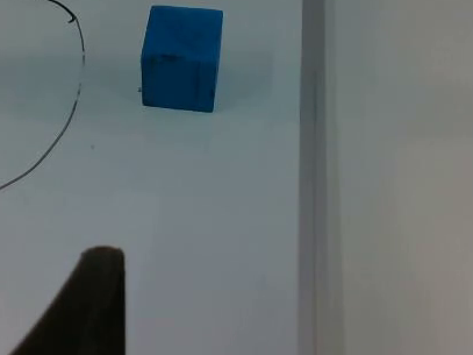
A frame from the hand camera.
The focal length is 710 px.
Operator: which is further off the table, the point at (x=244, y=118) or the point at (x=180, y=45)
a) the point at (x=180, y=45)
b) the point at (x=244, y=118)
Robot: a
